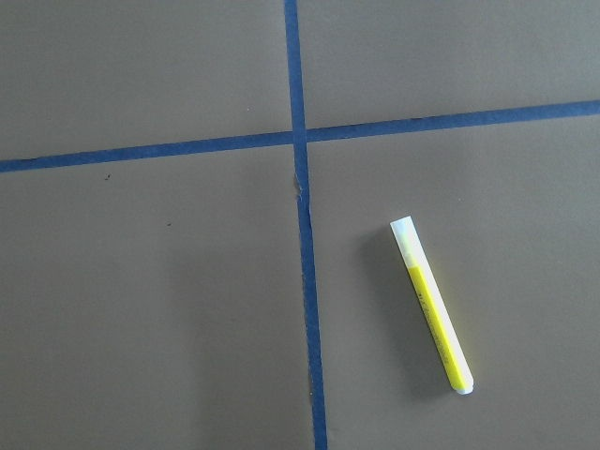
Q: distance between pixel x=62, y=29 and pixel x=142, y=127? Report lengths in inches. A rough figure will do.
4 in.
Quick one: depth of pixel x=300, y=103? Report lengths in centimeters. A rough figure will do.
34 cm.
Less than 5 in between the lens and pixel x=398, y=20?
No.
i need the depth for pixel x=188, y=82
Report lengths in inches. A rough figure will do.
14 in.
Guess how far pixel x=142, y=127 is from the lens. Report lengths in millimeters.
351 mm.
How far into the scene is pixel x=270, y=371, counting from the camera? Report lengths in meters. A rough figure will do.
0.34 m.
